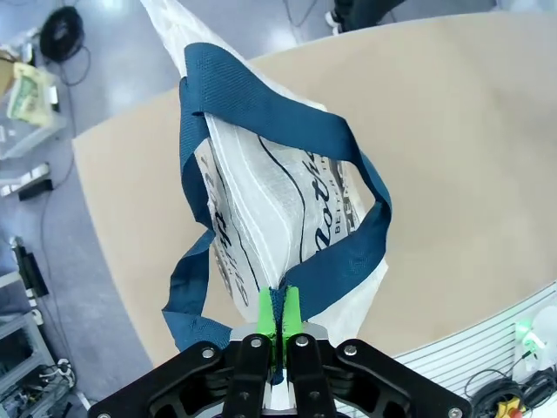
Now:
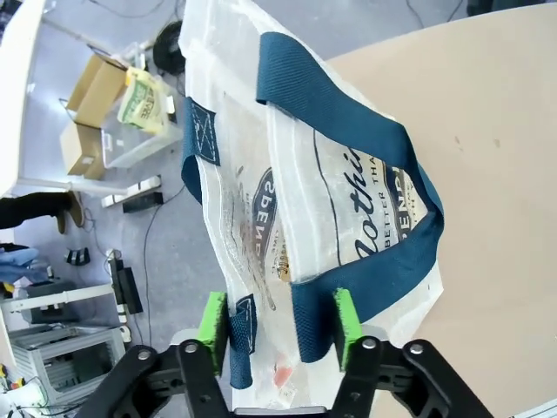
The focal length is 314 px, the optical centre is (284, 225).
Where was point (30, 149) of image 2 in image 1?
out of view
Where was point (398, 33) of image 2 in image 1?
[263, 20]
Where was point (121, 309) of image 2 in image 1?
[30, 294]
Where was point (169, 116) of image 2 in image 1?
[53, 106]
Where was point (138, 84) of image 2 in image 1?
[24, 79]
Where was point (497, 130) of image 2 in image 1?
hidden
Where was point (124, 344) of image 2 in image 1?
[38, 327]
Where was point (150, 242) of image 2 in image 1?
[45, 227]
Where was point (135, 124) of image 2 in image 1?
[22, 119]
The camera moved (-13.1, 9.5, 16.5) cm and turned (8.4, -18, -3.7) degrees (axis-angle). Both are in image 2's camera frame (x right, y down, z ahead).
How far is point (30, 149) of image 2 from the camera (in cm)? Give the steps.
In image 1: out of view, so can't triangulate
Estimated depth ~ 235.4 cm
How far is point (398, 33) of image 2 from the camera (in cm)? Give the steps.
In image 1: (263, 20)
Lens distortion: too large to triangulate
Estimated depth ~ 109.6 cm
